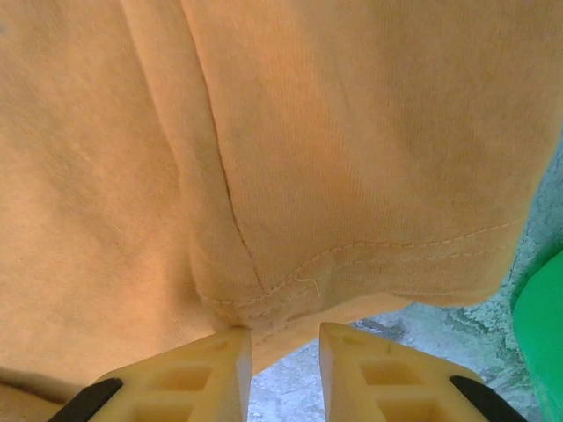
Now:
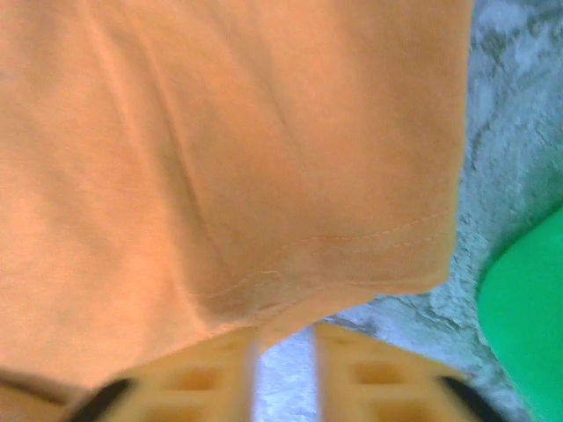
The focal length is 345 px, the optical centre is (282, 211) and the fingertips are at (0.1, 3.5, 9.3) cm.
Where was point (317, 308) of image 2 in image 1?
[349, 312]
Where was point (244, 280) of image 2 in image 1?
[277, 288]
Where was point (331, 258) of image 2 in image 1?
[376, 267]
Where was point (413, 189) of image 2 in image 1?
[488, 194]
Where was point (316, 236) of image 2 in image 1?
[364, 241]
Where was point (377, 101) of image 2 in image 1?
[463, 83]
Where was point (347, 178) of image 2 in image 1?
[411, 178]
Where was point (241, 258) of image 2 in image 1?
[276, 264]
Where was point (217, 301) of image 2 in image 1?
[244, 310]
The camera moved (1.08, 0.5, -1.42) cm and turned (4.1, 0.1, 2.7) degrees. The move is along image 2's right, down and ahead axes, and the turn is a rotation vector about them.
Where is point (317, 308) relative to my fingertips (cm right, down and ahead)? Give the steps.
Match in image 1: (349, 312)
Lens distortion: small
Without the rotation = (349, 312) rotated by (-4.1, -0.1, -2.7) degrees = (355, 336)
Disparity in x = 355 − 317 = 38 px
Pixels from centre = 355 − 282 = 73 px
Depth = (focal length × move right − pixels from centre × move ahead) ÷ disparity = (345 × 1.08 − 73 × (-1.42)) ÷ 38 = (372.6 − (-103.66)) ÷ 38 = 476.26 ÷ 38 = 12.5 cm
Right of the camera = (x − centre x) × depth ÷ focal length = (317 − 282) × 12.5 ÷ 345 = 1.3 cm
Down from the camera = (y − centre y) × depth ÷ focal length = (308 − 211) × 12.5 ÷ 345 = 3.5 cm
Offset = (right, down, depth) − fingertips = (1.3, 3.5, 12.5) − (0.1, 3.5, 9.3) = (1.2, 0.0, 3.2) cm
Between the fingers? no
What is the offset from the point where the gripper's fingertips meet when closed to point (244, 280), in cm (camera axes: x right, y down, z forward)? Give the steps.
Match in image 1: (277, 288)
Lens distortion: small
Without the rotation = (277, 288) rotated by (-4.1, -0.1, -2.7) degrees = (281, 315)
Disparity in x = 281 − 244 = 37 px
Pixels from centre = 281 − 282 = -1 px
Depth = (focal length × move right − pixels from centre × move ahead) ÷ disparity = (345 × 1.08 − (-1) × (-1.42)) ÷ 37 = (372.6 − 1.42) ÷ 37 = 371.18 ÷ 37 = 10.0 cm
Right of the camera = (x − centre x) × depth ÷ focal length = (244 − 282) × 10.0 ÷ 345 = -1.1 cm
Down from the camera = (y − centre y) × depth ÷ focal length = (280 − 211) × 10.0 ÷ 345 = 2.0 cm
Offset = (right, down, depth) − fingertips = (-1.1, 2.0, 10.0) − (0.1, 3.5, 9.3) = (-1.2, -1.5, 0.7) cm
Between the fingers? maybe
